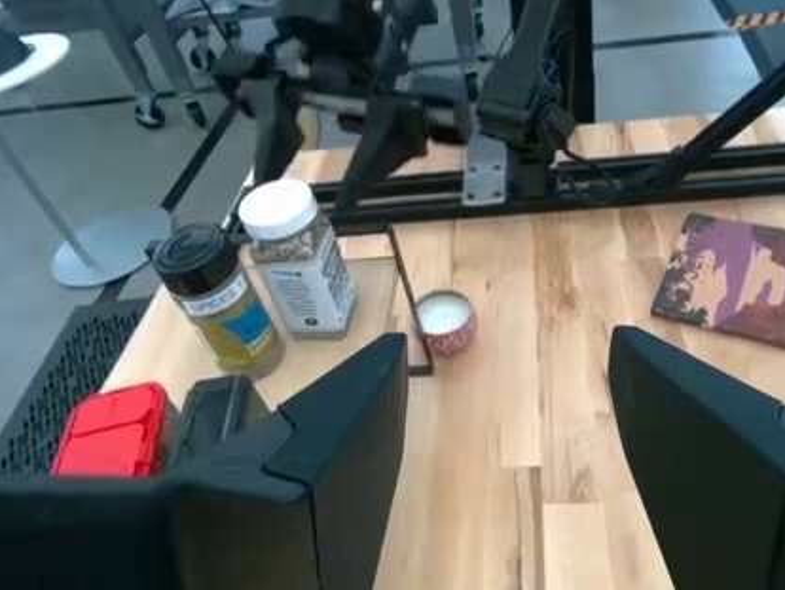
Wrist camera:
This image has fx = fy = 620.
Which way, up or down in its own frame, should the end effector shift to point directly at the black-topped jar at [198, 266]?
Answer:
down
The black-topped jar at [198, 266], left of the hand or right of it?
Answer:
left
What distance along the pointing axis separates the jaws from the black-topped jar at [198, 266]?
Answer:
224 mm
